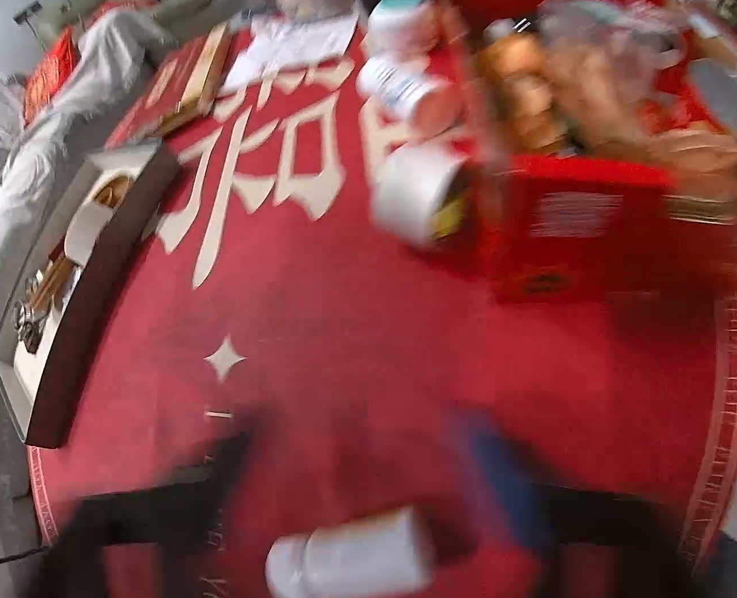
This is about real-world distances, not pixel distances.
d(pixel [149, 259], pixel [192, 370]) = 11 cm
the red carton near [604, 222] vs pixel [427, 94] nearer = the red carton near [604, 222]
